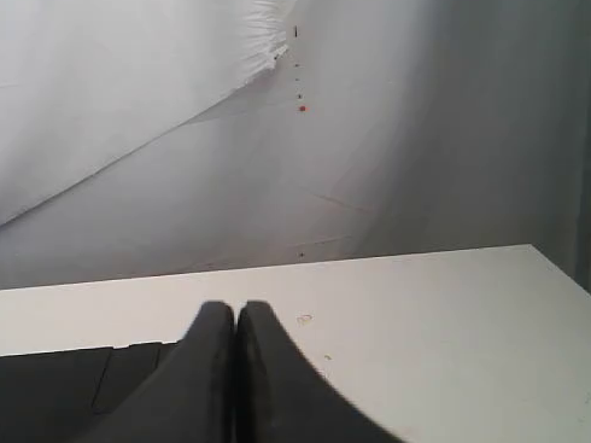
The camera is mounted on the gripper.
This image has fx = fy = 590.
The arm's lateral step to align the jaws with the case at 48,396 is 12.5 centimeters left.
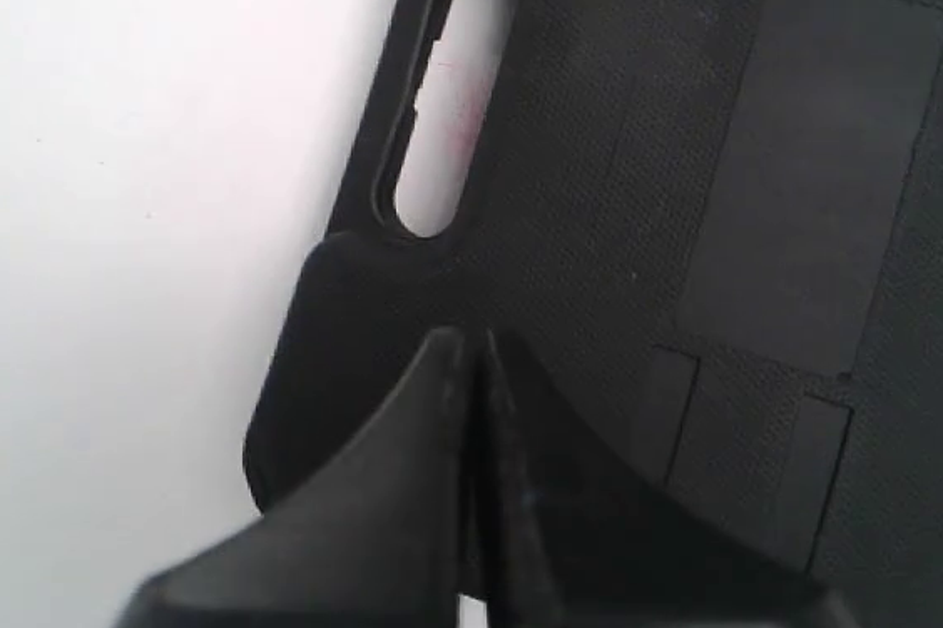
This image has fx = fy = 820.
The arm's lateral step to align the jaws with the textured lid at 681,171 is 5.8 centimeters right.
